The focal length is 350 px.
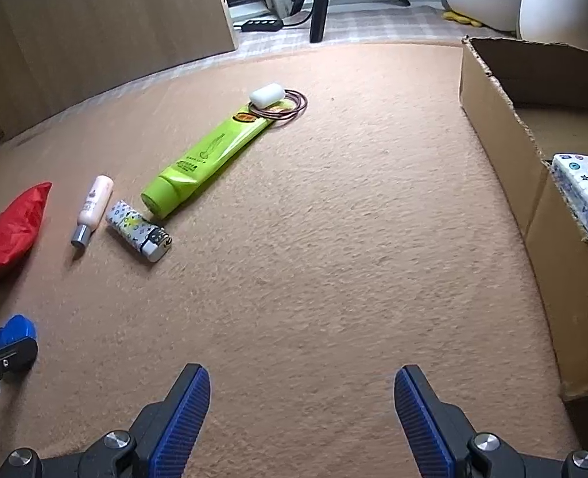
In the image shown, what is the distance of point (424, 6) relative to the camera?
0.427 m

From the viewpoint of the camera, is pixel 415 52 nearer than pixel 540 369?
No

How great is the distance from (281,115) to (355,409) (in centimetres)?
24.2

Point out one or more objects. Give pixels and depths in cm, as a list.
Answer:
- open cardboard box (500, 110): 18.3 cm
- disc (17, 327): 22.4 cm

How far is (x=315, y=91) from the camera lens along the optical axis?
0.320 m

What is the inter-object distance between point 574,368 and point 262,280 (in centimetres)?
18.1

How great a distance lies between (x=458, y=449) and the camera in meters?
0.065

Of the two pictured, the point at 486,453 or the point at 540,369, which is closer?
the point at 486,453

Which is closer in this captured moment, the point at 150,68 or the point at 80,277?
the point at 80,277

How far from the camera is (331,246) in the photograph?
0.215m

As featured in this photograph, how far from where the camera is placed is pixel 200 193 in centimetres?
27.2

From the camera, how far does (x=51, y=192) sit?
0.351 m

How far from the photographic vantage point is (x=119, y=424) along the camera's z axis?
176mm

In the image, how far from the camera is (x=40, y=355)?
0.220 metres

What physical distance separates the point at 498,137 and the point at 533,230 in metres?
0.069

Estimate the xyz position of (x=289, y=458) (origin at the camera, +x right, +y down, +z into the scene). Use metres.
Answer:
(-0.003, 0.106, 0.150)

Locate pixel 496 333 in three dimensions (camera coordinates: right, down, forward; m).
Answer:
(0.107, 0.047, 0.161)

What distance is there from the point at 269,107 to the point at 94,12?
36.1 centimetres
